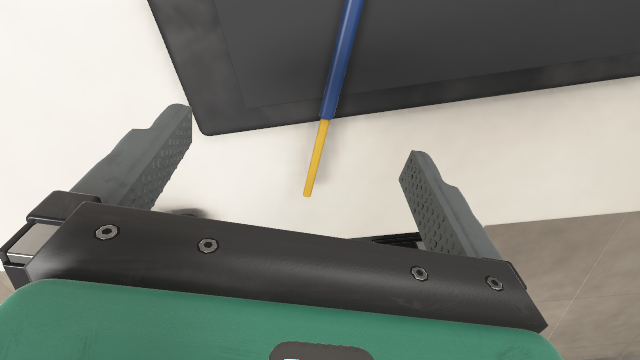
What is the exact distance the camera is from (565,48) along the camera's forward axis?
23.4 cm

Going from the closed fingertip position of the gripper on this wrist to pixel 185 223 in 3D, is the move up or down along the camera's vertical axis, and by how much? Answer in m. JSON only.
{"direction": "down", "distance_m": 0.028}

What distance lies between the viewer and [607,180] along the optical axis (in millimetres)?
336

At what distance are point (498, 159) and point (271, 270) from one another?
314 mm

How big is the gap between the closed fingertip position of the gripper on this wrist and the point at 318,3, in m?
0.112

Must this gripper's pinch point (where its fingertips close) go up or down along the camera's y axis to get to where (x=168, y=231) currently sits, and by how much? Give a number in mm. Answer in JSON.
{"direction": "down", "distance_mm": 29}

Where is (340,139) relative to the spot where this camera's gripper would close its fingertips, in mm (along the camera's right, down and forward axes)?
(27, -20, 133)

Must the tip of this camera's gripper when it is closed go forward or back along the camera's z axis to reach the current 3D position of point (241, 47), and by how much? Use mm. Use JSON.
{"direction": "forward", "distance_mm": 63}

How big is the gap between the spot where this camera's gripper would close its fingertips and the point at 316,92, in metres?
0.099

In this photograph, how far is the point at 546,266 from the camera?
1.634 meters

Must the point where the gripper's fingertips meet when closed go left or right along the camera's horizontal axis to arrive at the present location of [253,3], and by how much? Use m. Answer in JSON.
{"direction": "left", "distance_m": 0.036}

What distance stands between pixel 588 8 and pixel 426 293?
26.1 centimetres

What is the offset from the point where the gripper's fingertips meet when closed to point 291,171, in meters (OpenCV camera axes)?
(-0.020, 0.009, 0.153)

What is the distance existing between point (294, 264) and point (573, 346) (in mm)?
2931

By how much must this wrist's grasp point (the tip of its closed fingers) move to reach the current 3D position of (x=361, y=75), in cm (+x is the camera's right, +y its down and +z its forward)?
(4.0, -6.2, 7.8)

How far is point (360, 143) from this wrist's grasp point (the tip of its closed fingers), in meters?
0.145

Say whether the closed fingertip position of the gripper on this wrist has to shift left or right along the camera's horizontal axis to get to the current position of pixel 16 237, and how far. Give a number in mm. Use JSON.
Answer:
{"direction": "left", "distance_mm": 61}

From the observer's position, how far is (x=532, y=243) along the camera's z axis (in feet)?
5.007

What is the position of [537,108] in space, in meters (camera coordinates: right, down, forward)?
(0.196, -0.064, 0.285)

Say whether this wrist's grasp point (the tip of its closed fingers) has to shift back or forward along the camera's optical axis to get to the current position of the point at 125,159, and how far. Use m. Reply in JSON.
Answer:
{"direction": "back", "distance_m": 0.058}
